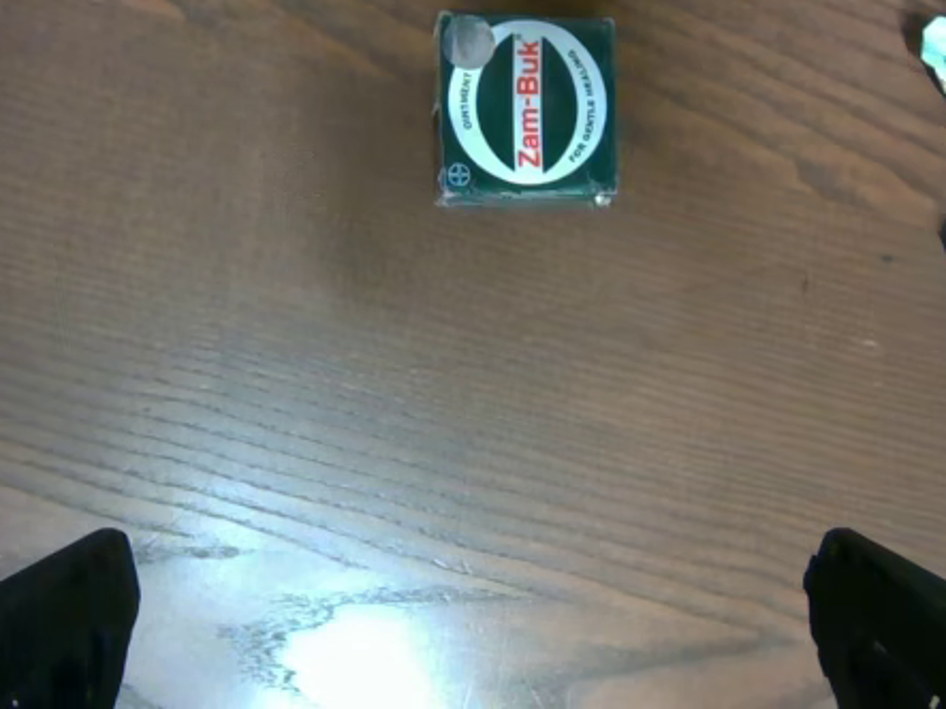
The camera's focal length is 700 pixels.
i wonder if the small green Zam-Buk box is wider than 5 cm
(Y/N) Y.
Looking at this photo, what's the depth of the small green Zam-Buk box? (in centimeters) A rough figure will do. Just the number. 24
